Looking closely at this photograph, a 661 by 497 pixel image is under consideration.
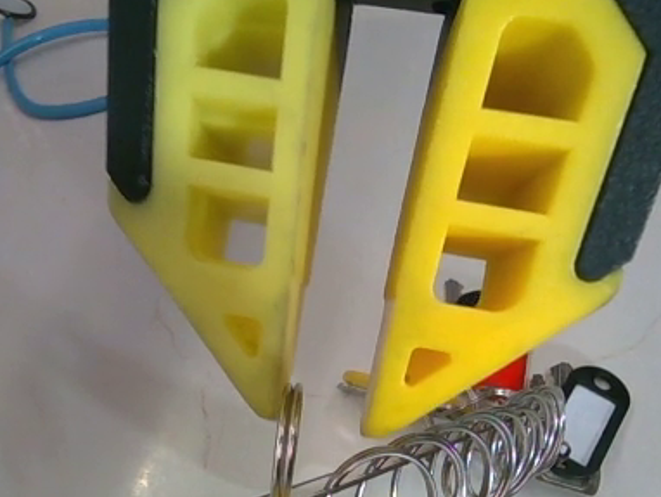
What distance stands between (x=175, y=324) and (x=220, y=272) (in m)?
0.219

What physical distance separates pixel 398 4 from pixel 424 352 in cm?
7.0

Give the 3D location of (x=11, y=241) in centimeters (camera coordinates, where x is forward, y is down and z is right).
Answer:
(35.4, -0.4, -17.3)

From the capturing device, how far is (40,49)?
1.674 ft

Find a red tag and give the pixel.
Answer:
(500, 376)

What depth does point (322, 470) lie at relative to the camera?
9.40 inches

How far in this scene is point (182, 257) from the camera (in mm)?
87

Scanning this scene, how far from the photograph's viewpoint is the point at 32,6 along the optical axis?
56.4cm

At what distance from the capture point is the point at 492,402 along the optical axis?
0.229 m

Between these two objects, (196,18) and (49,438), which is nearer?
(196,18)

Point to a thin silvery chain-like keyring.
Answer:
(471, 458)

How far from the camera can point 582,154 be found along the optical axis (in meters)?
0.081

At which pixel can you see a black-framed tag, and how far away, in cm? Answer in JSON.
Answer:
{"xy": [583, 418], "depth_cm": 23.9}

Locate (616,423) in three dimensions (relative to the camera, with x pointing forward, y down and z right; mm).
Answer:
(235, 59, 96)

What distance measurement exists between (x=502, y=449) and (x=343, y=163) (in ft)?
0.617

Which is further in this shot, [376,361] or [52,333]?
[52,333]

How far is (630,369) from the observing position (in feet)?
0.832

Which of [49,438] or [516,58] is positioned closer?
[516,58]

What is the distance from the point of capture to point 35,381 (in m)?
0.284

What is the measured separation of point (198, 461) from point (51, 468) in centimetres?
6.0
